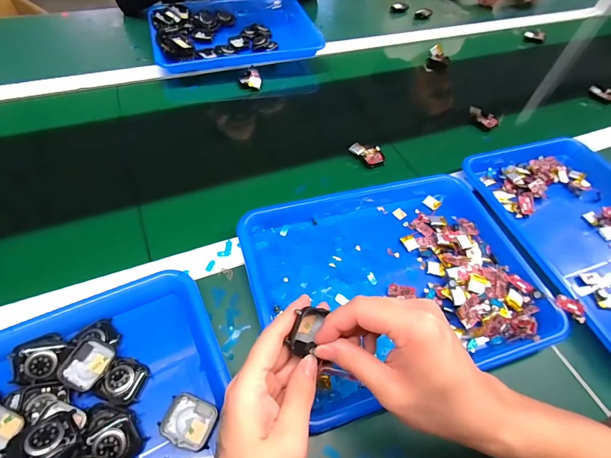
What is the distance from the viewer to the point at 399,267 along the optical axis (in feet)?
1.395

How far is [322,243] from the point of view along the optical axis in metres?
0.430

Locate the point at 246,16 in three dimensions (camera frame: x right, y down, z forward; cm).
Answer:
(-13.5, -48.3, 75.4)

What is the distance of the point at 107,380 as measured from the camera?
0.305m

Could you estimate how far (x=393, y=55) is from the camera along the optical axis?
1.198 m

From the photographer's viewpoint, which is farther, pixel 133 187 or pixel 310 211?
pixel 133 187

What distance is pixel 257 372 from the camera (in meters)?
0.222

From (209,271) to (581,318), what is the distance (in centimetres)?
42.9

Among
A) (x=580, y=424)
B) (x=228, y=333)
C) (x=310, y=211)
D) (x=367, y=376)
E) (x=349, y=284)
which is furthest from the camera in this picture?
(x=310, y=211)

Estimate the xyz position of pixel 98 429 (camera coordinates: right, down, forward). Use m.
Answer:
(-0.174, 0.168, 0.281)

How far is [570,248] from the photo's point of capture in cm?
47.9

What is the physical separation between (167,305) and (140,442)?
0.407 ft

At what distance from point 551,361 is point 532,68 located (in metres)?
1.239

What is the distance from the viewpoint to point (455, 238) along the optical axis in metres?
0.435

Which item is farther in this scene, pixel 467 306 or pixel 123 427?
pixel 467 306

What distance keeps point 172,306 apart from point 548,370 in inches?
16.80

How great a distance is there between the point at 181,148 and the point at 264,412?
1009 millimetres

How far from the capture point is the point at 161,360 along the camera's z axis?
0.339 meters

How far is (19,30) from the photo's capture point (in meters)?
0.663

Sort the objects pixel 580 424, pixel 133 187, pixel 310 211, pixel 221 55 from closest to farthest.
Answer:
pixel 580 424 < pixel 310 211 < pixel 221 55 < pixel 133 187

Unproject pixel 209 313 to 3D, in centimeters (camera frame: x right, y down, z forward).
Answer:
(-10.6, 9.3, 37.0)

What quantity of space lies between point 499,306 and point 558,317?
6.4 centimetres

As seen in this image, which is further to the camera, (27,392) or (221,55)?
(221,55)
